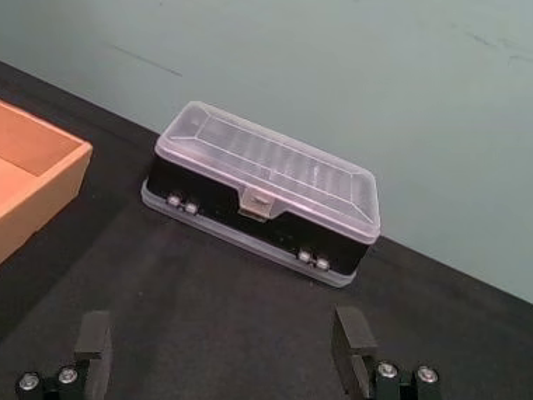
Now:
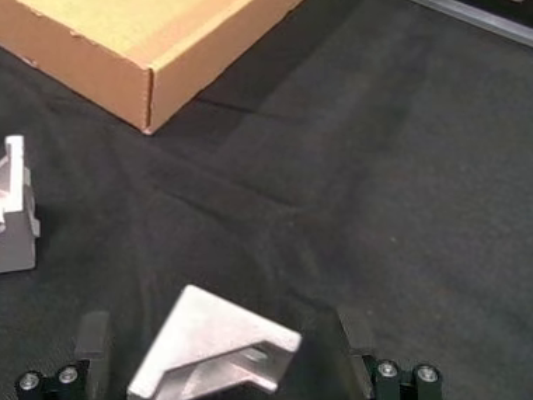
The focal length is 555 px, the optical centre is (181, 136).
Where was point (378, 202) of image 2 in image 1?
out of view
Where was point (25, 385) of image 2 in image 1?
on the gripper
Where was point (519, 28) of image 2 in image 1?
[266, 247]
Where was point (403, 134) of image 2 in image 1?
[147, 389]
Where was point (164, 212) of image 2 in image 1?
out of view
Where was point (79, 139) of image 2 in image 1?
out of view
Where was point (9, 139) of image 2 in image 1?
out of view
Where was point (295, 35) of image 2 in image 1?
[36, 264]
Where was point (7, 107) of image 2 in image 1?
out of view
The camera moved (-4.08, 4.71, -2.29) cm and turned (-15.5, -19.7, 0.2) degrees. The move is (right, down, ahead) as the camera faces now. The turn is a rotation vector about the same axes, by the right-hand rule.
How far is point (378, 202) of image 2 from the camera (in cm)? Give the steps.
In image 1: out of view, so can't triangulate
Depth ≈ 25.8 cm
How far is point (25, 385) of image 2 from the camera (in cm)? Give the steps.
In image 1: it moves with the camera, so can't triangulate
Depth ≈ 13.1 cm
